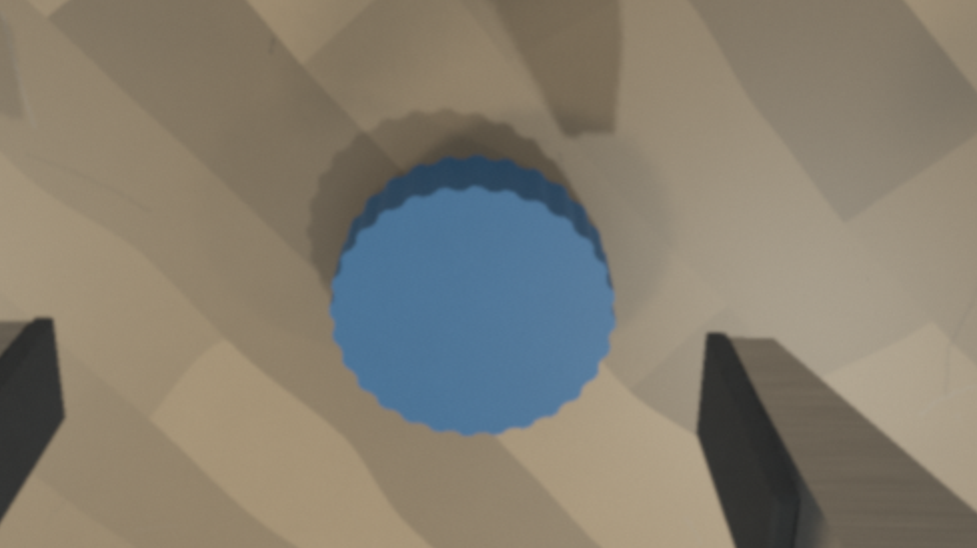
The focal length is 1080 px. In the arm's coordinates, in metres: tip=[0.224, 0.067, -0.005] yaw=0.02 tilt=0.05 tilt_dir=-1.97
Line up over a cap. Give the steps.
Cap: pixel (473, 297)
Going straight down, the gripper lands at: (395, 270)
Gap right in the image: about 0.011 m
Gap up in the image: about -0.004 m
Image right, in the arm's axes = (cos(yaw), sin(yaw)) = (cos(0.02), sin(0.02)) = (1.000, 0.020)
Image up, in the arm's axes = (-sin(yaw), cos(yaw)) = (-0.020, 1.000)
Move = gap right * image right + gap up * image up = 0.011 * (1.000, 0.020) + (-0.004) * (-0.020, 1.000) = (0.011, -0.004) m
Goal = tip + move = (0.224, 0.067) + (0.011, -0.004) = (0.235, 0.063) m
Length of the move = sqrt(0.011^2 + (-0.004)^2) = 0.012 m
Lined up already (within 0.02 m)? 0.012 < 0.02, so yes
